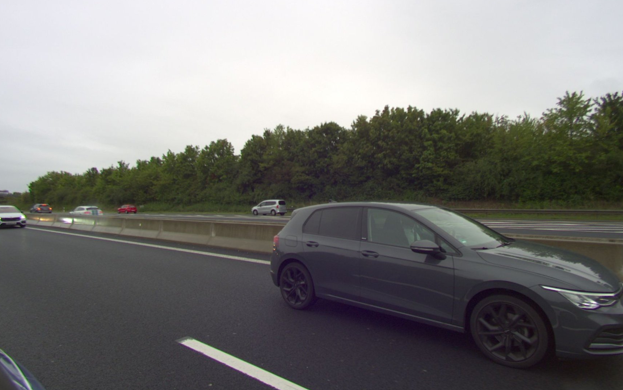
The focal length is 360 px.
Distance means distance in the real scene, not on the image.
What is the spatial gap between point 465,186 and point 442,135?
647cm

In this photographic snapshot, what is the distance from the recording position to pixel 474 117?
139ft

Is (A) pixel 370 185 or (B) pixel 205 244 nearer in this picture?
(B) pixel 205 244

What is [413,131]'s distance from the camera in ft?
139

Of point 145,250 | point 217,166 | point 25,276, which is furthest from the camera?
point 217,166

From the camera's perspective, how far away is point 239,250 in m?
10.8

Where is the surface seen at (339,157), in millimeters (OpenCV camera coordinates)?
(3466, -4626, 45970)

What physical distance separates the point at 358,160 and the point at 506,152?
16095 millimetres

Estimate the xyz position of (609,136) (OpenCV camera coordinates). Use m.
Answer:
(28.94, -5.51, 35.33)

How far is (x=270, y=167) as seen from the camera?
2081 inches

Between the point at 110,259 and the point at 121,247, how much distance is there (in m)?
3.26

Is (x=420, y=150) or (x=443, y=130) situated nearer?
(x=420, y=150)

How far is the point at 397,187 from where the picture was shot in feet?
146

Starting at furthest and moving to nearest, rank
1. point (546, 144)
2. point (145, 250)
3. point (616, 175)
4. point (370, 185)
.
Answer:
point (370, 185) > point (546, 144) > point (616, 175) > point (145, 250)

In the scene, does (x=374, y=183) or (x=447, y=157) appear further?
(x=374, y=183)

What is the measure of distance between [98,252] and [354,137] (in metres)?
39.5

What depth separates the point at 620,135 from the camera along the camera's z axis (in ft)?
109

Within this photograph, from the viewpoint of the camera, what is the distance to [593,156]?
107 feet

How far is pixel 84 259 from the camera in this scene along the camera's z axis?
9670 mm

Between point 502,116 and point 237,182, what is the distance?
36320 millimetres

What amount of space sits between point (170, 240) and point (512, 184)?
1334 inches

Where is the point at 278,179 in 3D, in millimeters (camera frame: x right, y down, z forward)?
(-4650, -2151, 50604)

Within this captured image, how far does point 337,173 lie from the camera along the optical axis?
46.6 m
